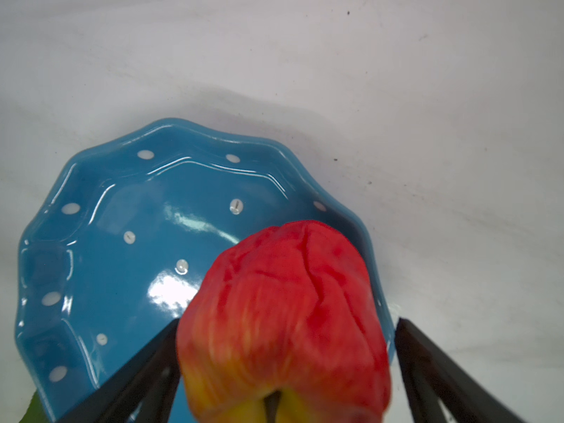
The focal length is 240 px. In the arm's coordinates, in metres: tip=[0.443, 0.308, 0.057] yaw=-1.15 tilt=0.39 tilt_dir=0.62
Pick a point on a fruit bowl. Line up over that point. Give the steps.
Fruit bowl: pixel (162, 196)
Where the gripper would land: (297, 293)
Error right in the image ≈ -0.069 m
Error up in the image ≈ 0.052 m
Image right, in the arm's axes = (cos(yaw), sin(yaw)) = (cos(-1.15), sin(-1.15)) = (0.408, -0.913)
Image up, in the arm's axes = (-sin(yaw), cos(yaw)) = (0.913, 0.408)
Move = error right · image right + error up · image up = -0.069 · (0.408, -0.913) + 0.052 · (0.913, 0.408) = (0.019, 0.084) m
New position = tip + move = (0.443, 0.308) + (0.019, 0.084) = (0.462, 0.392) m
Length of the move = √(0.019² + 0.084²) = 0.086 m
Already lined up (within 0.02 m)? 0.086 ≥ 0.02, so no
